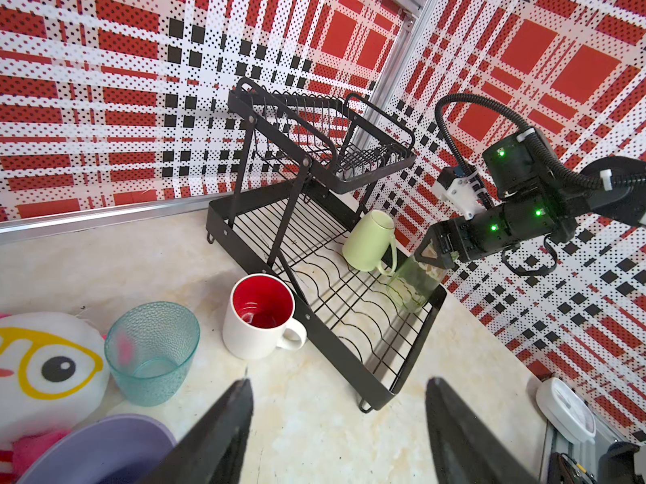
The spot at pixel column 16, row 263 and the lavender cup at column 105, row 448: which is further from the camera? The spot at pixel column 16, row 263 is the more distant one.
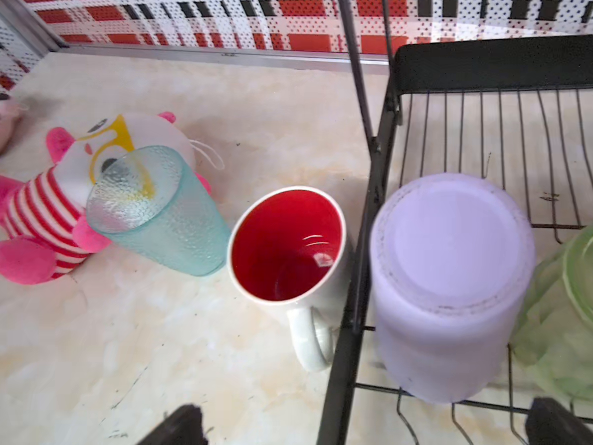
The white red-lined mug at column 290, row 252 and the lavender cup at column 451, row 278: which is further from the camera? The white red-lined mug is the more distant one.
